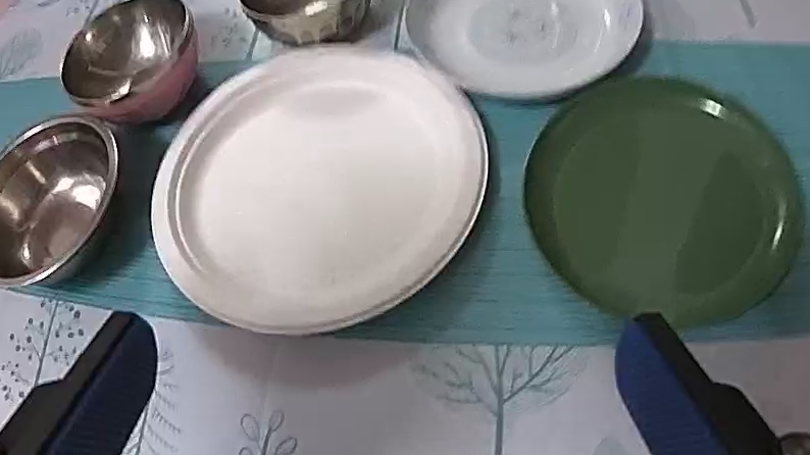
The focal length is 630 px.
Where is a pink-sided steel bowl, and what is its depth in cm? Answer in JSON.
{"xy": [131, 55], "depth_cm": 49.5}
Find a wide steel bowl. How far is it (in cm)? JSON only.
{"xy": [41, 201], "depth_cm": 45.5}
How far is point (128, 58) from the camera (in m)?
0.495
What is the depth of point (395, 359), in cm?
33.7
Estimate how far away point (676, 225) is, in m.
0.341
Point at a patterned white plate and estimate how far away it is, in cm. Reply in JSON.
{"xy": [525, 23], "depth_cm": 46.3}
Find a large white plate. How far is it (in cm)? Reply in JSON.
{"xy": [321, 188], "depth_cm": 41.9}
